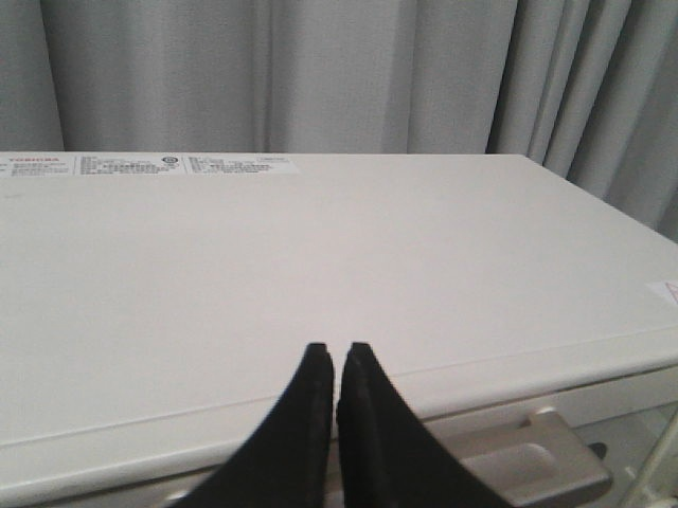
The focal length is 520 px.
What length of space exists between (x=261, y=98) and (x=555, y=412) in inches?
13.42

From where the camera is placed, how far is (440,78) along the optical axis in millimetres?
491

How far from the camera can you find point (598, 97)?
0.583 metres

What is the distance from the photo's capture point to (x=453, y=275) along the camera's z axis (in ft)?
0.729

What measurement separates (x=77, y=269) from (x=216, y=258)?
0.159ft

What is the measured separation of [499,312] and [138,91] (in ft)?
1.025

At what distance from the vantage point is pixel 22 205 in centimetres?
22.1

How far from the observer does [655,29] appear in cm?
53.5

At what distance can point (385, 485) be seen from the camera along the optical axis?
0.064 m

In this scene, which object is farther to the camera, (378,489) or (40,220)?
(40,220)

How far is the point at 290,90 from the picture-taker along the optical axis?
1.408ft

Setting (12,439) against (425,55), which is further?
(425,55)

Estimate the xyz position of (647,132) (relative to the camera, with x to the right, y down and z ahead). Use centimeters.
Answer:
(36.3, -11.8, 62.1)

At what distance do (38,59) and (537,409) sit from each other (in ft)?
1.174

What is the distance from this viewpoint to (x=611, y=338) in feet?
0.648

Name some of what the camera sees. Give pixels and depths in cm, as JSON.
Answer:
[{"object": "door handle", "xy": [530, 467], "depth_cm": 15.3}]

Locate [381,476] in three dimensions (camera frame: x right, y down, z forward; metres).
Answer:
(0.005, 0.031, 0.066)

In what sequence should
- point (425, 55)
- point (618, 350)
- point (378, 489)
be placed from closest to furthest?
point (378, 489), point (618, 350), point (425, 55)
